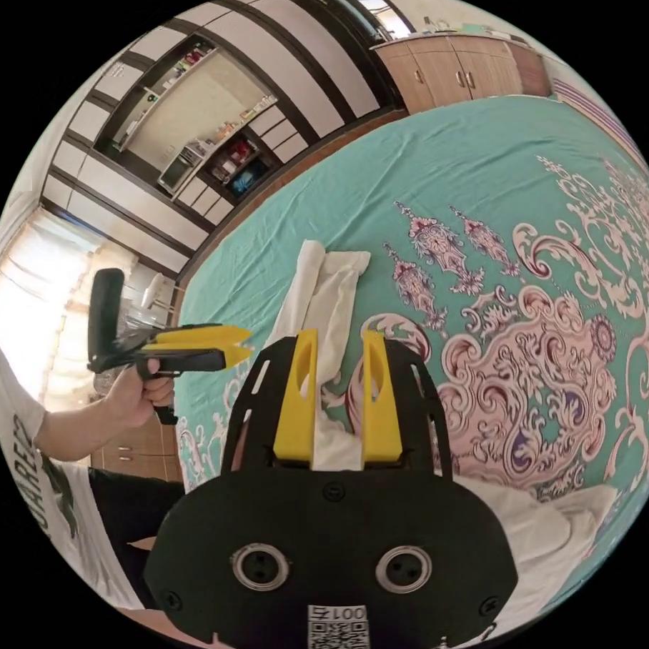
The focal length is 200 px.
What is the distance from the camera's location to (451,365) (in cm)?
17.1

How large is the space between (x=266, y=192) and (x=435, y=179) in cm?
239.0

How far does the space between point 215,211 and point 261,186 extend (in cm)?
68.5

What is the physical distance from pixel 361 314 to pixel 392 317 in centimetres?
4.0

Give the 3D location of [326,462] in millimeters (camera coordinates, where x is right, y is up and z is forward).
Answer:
(1, -155, 195)

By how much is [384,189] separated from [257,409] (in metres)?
0.382

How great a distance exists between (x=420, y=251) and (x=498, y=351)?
15.2cm

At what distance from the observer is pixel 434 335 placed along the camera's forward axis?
0.191 meters

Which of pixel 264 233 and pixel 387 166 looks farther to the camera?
pixel 264 233

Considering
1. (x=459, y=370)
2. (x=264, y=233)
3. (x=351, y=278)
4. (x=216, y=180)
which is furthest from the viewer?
(x=216, y=180)

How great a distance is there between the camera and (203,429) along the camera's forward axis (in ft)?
1.044

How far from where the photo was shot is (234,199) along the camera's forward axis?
212.8 cm

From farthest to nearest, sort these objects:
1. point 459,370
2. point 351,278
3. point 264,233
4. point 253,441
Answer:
point 264,233 > point 351,278 > point 459,370 > point 253,441

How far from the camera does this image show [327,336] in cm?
25.1

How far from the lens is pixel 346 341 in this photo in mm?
242

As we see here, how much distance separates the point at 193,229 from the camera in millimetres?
2235

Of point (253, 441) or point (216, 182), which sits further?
point (216, 182)

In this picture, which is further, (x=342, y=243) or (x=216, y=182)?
(x=216, y=182)

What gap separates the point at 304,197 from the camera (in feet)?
1.390

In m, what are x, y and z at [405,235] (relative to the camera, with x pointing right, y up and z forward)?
(0.111, 0.125, 0.251)

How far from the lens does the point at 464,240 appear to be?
0.668 feet

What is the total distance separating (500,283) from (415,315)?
10.8 centimetres

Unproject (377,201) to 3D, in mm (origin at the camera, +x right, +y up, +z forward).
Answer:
(88, 211, 302)
